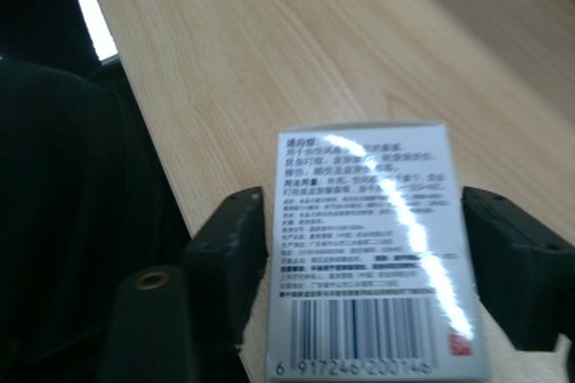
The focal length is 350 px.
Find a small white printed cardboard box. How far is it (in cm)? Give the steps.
Pixel: (376, 321)
Endpoints: (273, 252), (467, 252)
Apparent span = 467 - 273 = 194 px
Actual span ~ 4.3 cm
Depth = focal length * actual span / apparent span = 350 * 4.3 / 194 = 7.8 cm
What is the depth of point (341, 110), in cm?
15.3
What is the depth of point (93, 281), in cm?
17.7
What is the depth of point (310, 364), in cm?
7.2
